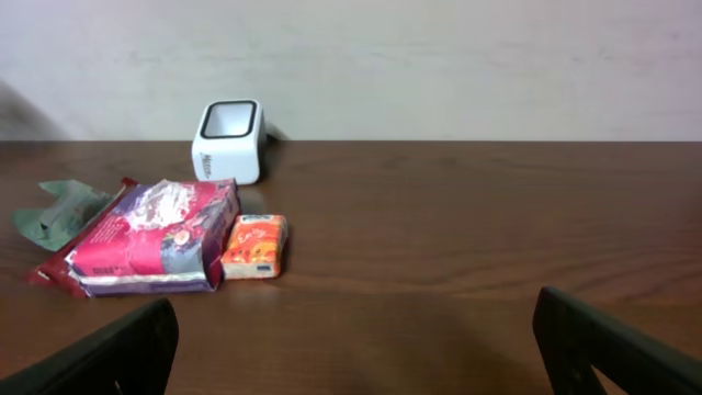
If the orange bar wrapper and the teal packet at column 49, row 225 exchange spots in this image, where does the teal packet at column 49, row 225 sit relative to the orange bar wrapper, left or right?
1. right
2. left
1. right
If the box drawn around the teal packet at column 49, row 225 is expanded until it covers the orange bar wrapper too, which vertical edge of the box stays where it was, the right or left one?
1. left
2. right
1. left
